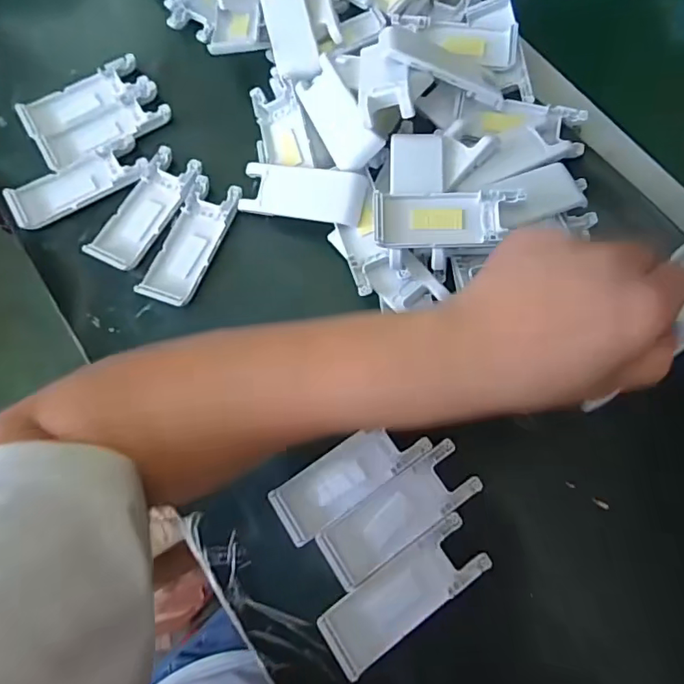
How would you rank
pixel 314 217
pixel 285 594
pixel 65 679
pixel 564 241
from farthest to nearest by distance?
pixel 314 217, pixel 285 594, pixel 564 241, pixel 65 679

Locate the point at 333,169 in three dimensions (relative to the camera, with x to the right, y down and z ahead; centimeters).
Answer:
(-0.4, -13.0, 37.4)

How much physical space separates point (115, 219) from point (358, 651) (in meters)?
0.356

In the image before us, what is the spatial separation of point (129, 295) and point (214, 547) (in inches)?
7.63

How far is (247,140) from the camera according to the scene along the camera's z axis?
16.72 inches

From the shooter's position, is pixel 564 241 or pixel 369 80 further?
pixel 369 80

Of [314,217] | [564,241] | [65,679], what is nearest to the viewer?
[65,679]

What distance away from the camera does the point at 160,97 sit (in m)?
0.448

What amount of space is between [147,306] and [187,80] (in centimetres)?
20.7

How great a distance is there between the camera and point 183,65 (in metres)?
0.453

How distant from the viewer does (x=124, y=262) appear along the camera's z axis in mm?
406

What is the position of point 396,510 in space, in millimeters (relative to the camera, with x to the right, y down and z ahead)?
(38, 109, 335)

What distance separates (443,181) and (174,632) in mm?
554

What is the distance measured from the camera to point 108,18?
0.495 m

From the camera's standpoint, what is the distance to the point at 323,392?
21.6cm

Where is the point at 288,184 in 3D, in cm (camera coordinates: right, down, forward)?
(-3.9, -12.1, 38.7)

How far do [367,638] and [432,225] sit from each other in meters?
0.264

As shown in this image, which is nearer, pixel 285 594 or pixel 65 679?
pixel 65 679

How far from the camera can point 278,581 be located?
33.5 centimetres

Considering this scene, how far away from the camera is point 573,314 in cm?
18.1

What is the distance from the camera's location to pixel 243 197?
1.347 feet

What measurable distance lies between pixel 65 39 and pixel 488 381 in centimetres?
52.4

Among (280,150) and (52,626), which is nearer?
(52,626)
